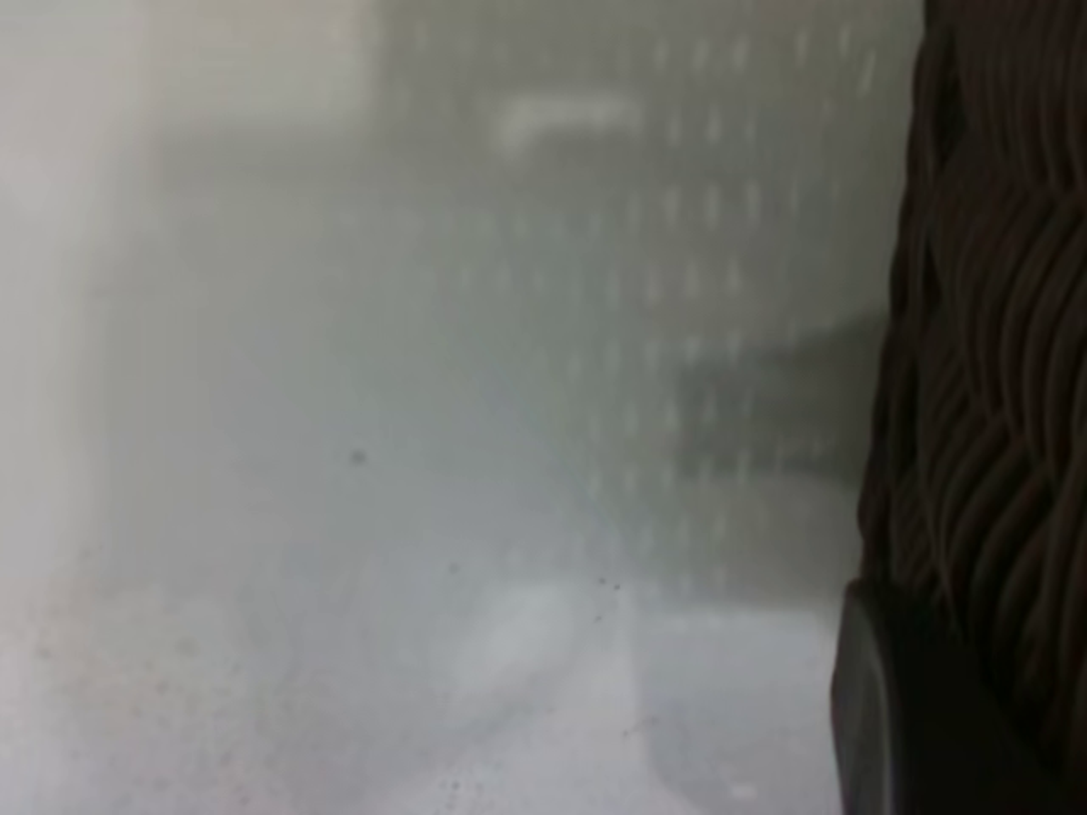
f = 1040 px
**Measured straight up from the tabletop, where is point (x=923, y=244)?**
16 millimeters

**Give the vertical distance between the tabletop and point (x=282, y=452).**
0 millimeters

